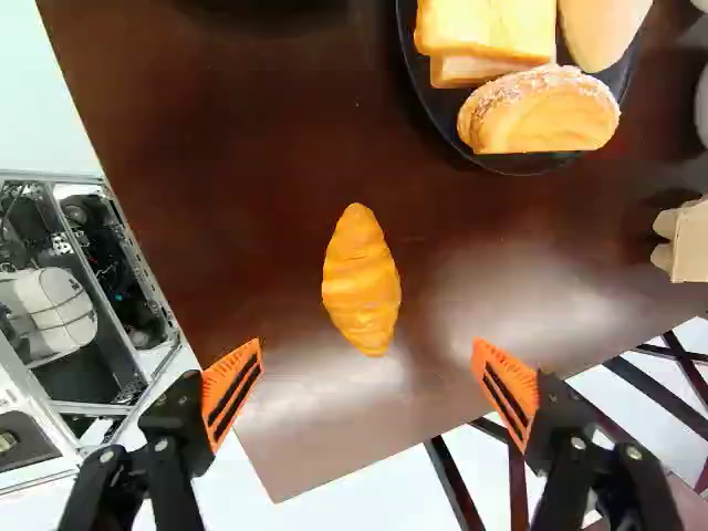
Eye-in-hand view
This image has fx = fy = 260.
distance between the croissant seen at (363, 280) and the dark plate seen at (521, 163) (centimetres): 19.0
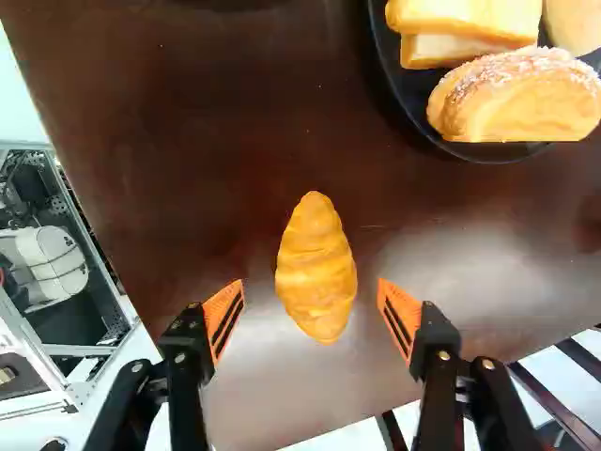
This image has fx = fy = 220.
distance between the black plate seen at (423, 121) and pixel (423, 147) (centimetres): 2.6
